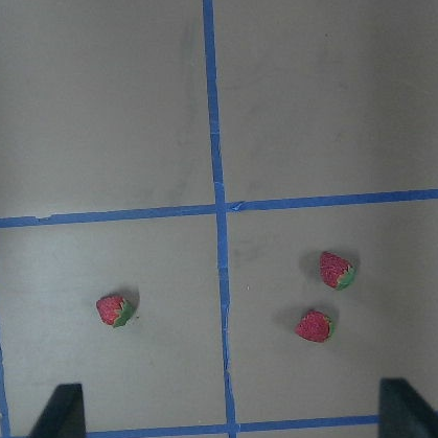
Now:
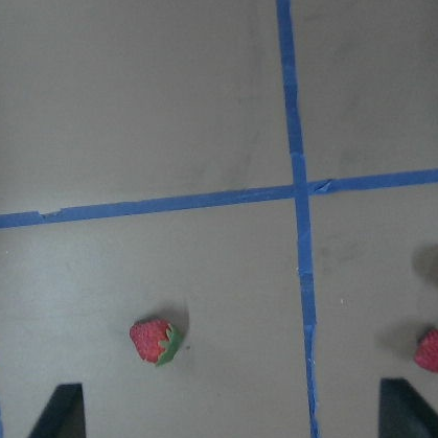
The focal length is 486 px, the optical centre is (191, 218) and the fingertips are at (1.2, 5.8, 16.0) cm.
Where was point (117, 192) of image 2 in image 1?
[91, 205]
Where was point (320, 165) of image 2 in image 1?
[234, 191]
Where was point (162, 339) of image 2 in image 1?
[117, 308]
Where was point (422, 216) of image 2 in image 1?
[306, 230]
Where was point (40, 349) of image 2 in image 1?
[32, 314]
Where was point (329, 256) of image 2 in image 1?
[240, 256]
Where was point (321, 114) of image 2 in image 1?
[236, 155]
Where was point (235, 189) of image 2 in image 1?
[174, 206]
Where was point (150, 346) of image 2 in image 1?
[109, 313]
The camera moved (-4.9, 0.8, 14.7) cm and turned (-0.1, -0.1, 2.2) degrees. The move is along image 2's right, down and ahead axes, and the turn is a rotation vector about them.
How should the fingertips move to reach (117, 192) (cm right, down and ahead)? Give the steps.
Match in image 1: (91, 205)
Lens distortion: small
With the camera's turn undone = (91, 205) rotated by (0.1, 0.1, -2.2) degrees = (91, 208)
Shift in x = 91 − 117 = -26 px
Pixels from centre = 91 − 191 = -100 px
Depth = (focal length × move right − pixels from centre × move ahead) ÷ shift = (486 × (-4.9) − (-100) × 14.7) ÷ (-26) = (-2381.4 − (-1470)) ÷ (-26) = -911.4 ÷ (-26) = 35.1 cm
Right of the camera = (x − centre x) × depth ÷ focal length = (117 − 191) × 35.1 ÷ 486 = -5.3 cm
Down from the camera = (y − centre y) × depth ÷ focal length = (192 − 218) × 35.1 ÷ 486 = -1.9 cm
Offset = (right, down, depth) − fingertips = (-5.3, -1.9, 35.1) − (1.2, 5.8, 16.0) = (-6.5, -7.7, 19.1) cm
Between the fingers? no
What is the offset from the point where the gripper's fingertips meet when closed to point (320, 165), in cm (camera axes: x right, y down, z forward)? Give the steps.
Match in image 1: (234, 191)
Lens distortion: small
With the camera's turn undone = (234, 191) rotated by (0.1, 0.1, -2.2) degrees = (234, 188)
Shift in x = 234 − 320 = -86 px
Pixels from centre = 234 − 191 = 43 px
Depth = (focal length × move right − pixels from centre × move ahead) ÷ shift = (486 × (-4.9) − 43 × 14.7) ÷ (-86) = (-2381.4 − 632.1) ÷ (-86) = -3013.5 ÷ (-86) = 35.0 cm
Right of the camera = (x − centre x) × depth ÷ focal length = (320 − 191) × 35.0 ÷ 486 = 9.3 cm
Down from the camera = (y − centre y) × depth ÷ focal length = (165 − 218) × 35.0 ÷ 486 = -3.8 cm
Offset = (right, down, depth) − fingertips = (9.3, -3.8, 35.0) − (1.2, 5.8, 16.0) = (8.1, -9.6, 19.0) cm
Between the fingers? no
